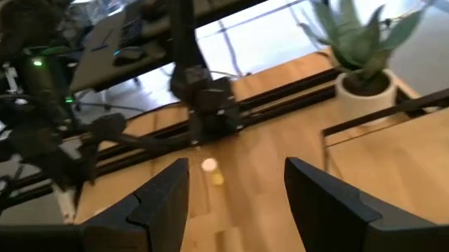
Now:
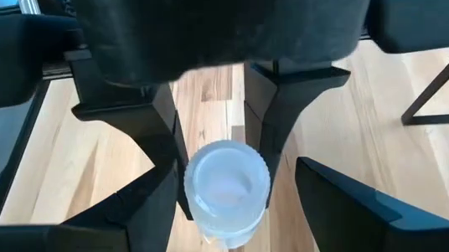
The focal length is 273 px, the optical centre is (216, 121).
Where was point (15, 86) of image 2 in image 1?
moved
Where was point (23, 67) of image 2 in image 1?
moved
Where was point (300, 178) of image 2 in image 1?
on the gripper
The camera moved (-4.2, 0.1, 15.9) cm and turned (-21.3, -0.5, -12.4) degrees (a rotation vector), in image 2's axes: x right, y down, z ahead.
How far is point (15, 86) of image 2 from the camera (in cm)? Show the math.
Same point in image 1: it moved, so can't triangulate
Estimated depth ≈ 7.6 cm
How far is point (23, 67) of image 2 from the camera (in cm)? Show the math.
Same point in image 1: it moved, so can't triangulate
Estimated depth ≈ 7.5 cm
